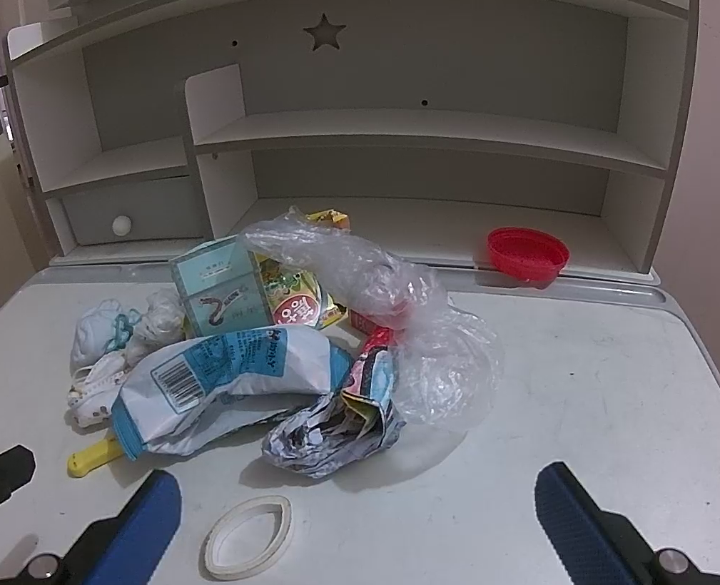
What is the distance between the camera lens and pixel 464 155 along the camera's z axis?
1.729 feet

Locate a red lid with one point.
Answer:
[526, 252]

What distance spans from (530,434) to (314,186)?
17.14 inches

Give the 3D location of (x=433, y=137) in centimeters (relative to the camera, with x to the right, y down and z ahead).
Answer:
(6.6, -14.3, 38.0)

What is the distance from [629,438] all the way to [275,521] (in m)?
0.234

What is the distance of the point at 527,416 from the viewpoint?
268 millimetres

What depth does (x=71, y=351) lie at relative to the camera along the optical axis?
0.349 m

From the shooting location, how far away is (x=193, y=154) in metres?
0.420

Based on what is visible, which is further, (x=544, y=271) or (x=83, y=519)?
(x=544, y=271)

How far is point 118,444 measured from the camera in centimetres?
24.7

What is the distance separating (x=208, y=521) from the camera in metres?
0.214

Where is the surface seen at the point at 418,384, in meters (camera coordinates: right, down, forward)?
(0.031, 0.048, 0.228)

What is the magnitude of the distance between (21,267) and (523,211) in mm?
861

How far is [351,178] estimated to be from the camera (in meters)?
0.569

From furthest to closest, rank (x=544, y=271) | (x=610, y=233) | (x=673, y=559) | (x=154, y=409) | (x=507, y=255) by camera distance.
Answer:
1. (x=610, y=233)
2. (x=507, y=255)
3. (x=544, y=271)
4. (x=154, y=409)
5. (x=673, y=559)

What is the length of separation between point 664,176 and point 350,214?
36.5cm

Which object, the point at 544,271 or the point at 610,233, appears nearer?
the point at 544,271

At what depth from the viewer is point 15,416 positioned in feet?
0.913
